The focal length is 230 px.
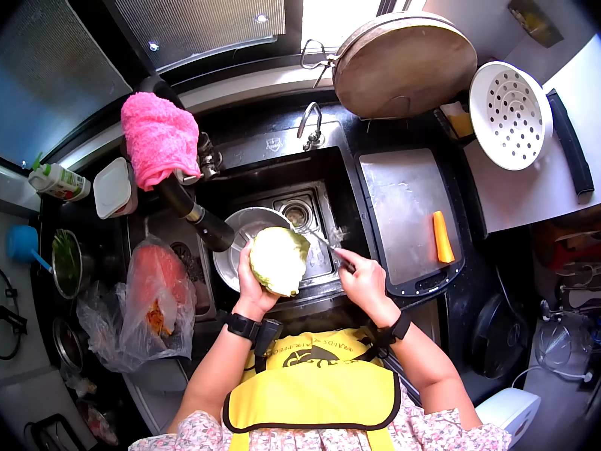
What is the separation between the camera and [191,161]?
0.235m

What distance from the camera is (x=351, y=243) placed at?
698 millimetres

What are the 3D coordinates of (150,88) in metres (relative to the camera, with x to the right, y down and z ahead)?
(-0.166, -0.152, 0.182)

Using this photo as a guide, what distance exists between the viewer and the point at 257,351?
0.354 m

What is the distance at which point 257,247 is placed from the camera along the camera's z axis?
404 millimetres

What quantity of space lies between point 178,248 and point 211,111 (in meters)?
0.399

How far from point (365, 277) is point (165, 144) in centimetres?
35.1

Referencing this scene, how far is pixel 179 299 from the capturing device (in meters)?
0.476

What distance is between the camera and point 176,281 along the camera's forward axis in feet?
1.543

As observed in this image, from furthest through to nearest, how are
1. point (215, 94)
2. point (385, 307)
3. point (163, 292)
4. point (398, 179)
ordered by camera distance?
point (398, 179)
point (215, 94)
point (163, 292)
point (385, 307)

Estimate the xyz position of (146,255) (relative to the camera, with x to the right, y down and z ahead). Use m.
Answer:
(-0.381, 0.075, 0.478)

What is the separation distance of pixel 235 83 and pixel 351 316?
61.8 cm

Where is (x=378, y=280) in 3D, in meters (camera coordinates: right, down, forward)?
(0.137, 0.098, 0.384)

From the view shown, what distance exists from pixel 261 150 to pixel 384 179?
31.1cm

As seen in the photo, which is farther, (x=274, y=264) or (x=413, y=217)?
(x=413, y=217)

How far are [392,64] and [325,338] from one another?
53.8 centimetres

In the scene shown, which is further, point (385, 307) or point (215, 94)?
point (215, 94)

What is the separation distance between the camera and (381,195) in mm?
526

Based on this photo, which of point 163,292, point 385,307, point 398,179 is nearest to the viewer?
point 385,307

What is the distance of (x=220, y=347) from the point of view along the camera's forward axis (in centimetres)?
33.9

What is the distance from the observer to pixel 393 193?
0.529 meters

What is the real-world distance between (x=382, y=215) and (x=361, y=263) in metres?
0.182
